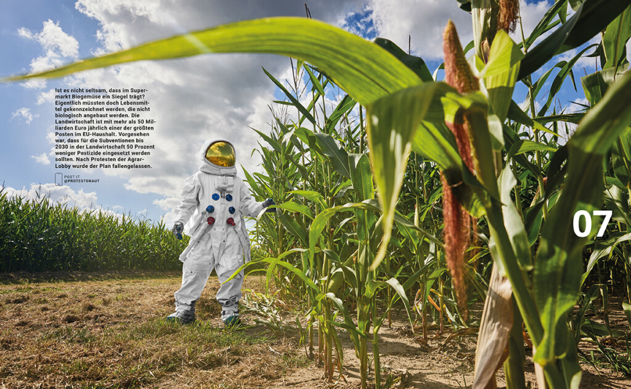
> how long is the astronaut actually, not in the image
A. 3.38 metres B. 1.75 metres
B
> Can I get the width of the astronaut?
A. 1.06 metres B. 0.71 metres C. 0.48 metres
B
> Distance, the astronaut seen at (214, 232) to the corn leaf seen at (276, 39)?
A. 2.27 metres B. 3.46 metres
B
